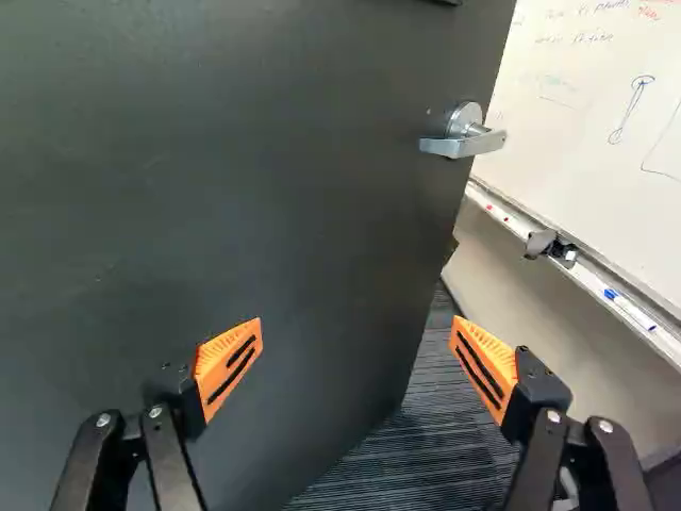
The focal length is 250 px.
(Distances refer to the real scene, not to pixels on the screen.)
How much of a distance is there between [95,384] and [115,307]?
10.5 centimetres

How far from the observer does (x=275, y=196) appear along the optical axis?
291mm

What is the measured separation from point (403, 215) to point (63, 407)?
0.51 meters

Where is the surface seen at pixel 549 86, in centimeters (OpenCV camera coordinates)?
(62.3, -56.3, 77.3)

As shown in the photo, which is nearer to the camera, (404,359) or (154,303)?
(154,303)

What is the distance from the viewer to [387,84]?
30.4 centimetres

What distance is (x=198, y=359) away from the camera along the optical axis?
0.13 meters

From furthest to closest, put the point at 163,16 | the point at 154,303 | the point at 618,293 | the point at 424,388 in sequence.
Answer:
1. the point at 424,388
2. the point at 618,293
3. the point at 154,303
4. the point at 163,16

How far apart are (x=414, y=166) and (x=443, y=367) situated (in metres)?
1.07

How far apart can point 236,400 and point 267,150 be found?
394 mm

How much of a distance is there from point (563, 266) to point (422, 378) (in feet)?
2.37

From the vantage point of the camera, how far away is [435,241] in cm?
55.0

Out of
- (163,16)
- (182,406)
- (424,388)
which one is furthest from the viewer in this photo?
(424,388)

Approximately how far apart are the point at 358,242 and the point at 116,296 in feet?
0.99

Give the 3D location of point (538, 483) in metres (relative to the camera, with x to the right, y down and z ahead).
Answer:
(0.061, 0.070, 0.079)

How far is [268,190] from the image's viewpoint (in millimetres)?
283

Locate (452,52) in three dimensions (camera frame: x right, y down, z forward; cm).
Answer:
(13.8, -28.8, 33.6)

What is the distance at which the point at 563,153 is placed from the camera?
74.6 centimetres

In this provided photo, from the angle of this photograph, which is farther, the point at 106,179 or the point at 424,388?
the point at 424,388

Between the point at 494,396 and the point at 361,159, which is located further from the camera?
the point at 361,159

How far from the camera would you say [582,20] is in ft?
2.12

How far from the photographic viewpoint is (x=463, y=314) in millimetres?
1444

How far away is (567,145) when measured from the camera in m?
0.73
